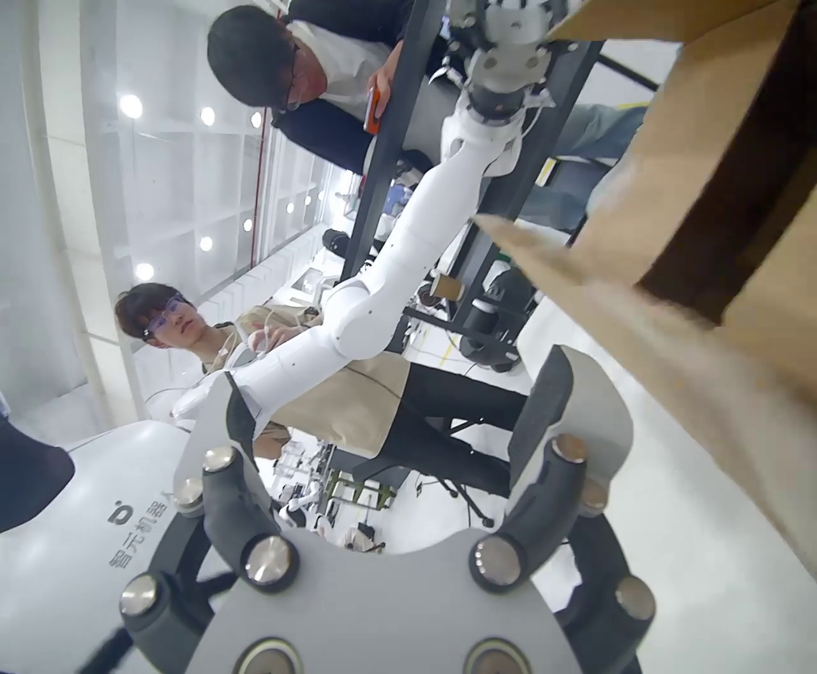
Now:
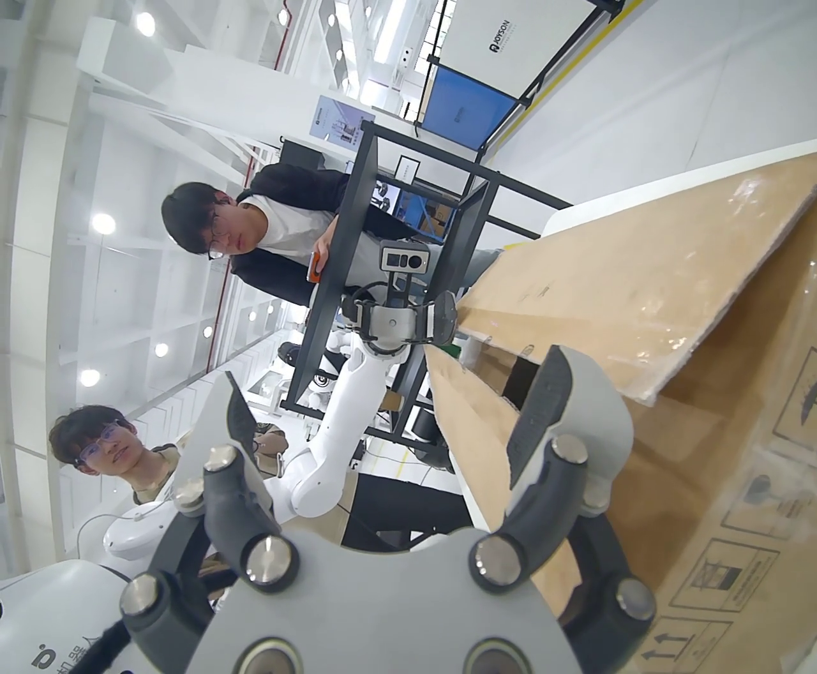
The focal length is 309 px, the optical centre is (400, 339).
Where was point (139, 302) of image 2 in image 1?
[179, 192]
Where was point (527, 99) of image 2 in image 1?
out of view
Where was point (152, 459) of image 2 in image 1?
[215, 335]
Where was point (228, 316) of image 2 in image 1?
[266, 208]
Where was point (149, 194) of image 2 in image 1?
[173, 67]
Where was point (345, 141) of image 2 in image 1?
out of view
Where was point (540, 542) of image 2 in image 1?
on the gripper
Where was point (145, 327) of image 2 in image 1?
[188, 219]
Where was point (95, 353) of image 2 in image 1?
[146, 247]
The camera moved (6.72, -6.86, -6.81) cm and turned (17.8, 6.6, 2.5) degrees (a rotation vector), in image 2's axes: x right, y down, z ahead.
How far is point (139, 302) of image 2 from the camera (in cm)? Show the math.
Same point in image 1: (179, 192)
Lens distortion: too large to triangulate
Depth ~ 384.5 cm
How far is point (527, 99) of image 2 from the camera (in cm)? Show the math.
Same point in image 1: out of view, so can't triangulate
Depth ~ 263.8 cm
